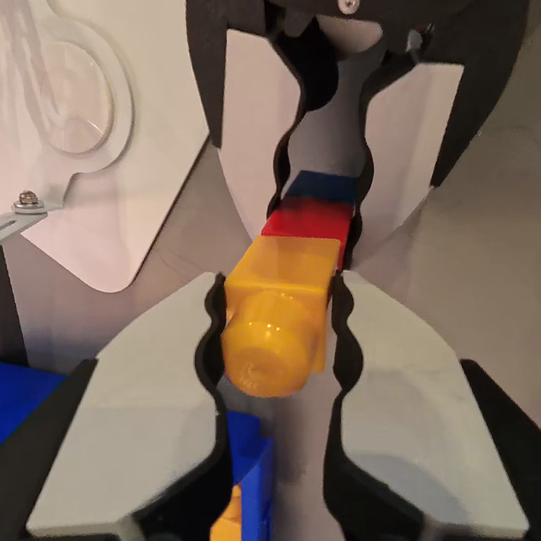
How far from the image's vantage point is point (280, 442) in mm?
330

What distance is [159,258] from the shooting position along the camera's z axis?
310 mm

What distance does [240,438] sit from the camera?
0.29 metres

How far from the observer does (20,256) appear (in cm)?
34.8

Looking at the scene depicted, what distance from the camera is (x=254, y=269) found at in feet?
0.44

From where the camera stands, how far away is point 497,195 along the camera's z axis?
23.4 cm

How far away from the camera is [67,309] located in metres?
0.35

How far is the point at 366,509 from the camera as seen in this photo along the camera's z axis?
6.5cm
